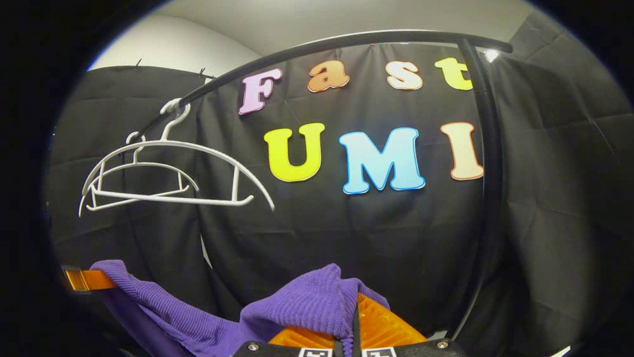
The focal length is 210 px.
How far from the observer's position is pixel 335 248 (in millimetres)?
861

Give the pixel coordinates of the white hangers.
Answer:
[170,182]

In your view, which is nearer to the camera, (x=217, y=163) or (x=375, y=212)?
(x=375, y=212)

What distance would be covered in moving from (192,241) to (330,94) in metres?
1.252

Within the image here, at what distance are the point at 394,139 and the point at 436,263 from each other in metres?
0.677

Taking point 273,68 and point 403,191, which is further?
point 273,68

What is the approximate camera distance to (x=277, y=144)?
1.000 m

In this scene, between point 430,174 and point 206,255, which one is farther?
point 206,255

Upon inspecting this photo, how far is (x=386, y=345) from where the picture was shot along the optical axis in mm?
60

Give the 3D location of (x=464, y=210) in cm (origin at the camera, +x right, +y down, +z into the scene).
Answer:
(64.8, 14.7, 72.3)

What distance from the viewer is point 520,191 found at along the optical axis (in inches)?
20.20

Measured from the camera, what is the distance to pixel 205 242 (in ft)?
3.508

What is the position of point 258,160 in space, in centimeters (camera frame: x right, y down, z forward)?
(-30.2, -10.8, 102.2)

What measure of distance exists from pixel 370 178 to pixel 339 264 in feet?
1.513

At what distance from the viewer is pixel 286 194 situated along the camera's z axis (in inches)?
37.37

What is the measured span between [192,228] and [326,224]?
874 mm

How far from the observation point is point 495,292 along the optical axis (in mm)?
545

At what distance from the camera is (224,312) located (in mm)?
1010

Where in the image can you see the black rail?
(346,45)
